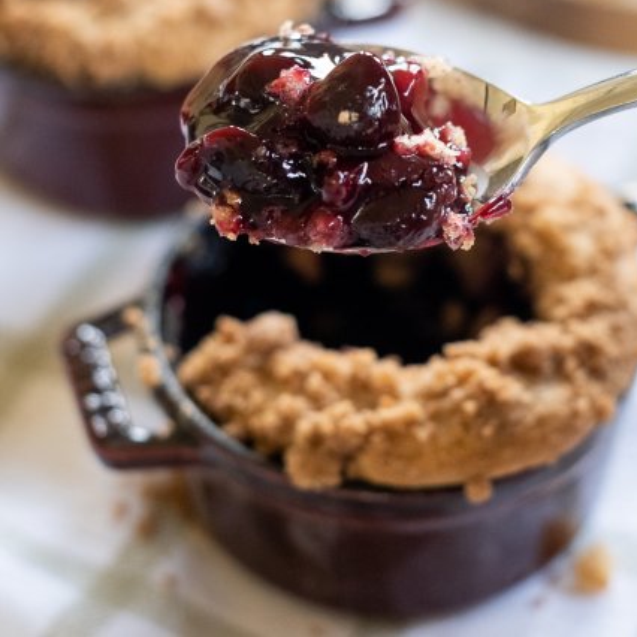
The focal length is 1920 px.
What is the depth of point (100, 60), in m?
0.453
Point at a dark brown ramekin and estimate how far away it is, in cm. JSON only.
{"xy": [341, 519], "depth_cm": 36.2}
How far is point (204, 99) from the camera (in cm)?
34.6
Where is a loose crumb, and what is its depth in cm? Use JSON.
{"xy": [592, 570], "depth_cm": 39.4}
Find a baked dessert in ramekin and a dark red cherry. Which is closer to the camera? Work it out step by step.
Baked dessert in ramekin: pixel (392, 394), depth ≈ 36.8 cm
Dark red cherry: pixel (241, 168), depth ≈ 33.2 cm
Compare the depths: 33.2 < 36.8
Closer to the camera: dark red cherry
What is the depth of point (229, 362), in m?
0.378
